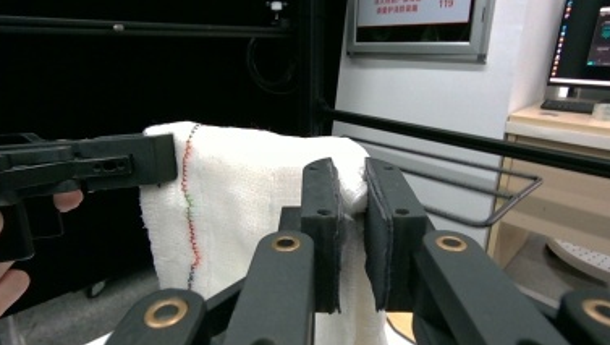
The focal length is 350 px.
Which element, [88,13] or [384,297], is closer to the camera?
[384,297]

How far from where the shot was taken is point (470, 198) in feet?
4.662

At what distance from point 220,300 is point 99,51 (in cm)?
126.9

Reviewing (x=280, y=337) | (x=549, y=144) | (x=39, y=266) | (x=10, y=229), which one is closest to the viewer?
(x=280, y=337)

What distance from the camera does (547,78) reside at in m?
1.432

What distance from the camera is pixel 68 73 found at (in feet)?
3.502

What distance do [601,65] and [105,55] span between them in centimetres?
177.9

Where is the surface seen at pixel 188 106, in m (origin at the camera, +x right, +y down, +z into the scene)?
(-0.444, -0.254, 1.355)

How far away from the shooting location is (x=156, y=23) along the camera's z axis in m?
1.070

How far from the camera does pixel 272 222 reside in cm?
14.6

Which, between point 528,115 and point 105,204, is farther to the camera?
point 105,204

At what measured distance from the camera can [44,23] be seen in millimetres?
911

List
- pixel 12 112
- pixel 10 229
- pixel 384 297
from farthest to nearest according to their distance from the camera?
pixel 12 112 → pixel 10 229 → pixel 384 297

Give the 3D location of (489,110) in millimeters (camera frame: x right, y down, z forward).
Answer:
(669, -223, 1241)

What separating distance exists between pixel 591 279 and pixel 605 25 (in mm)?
1058

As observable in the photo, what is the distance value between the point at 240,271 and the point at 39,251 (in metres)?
1.437

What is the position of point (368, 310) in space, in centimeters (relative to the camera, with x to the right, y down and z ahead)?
(2.0, 4.4, 11.3)

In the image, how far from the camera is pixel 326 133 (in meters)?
1.604

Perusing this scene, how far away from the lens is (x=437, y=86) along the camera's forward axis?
1359 mm

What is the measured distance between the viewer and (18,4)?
0.933m

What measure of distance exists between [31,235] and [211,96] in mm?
1301

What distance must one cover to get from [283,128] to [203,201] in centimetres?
153.4
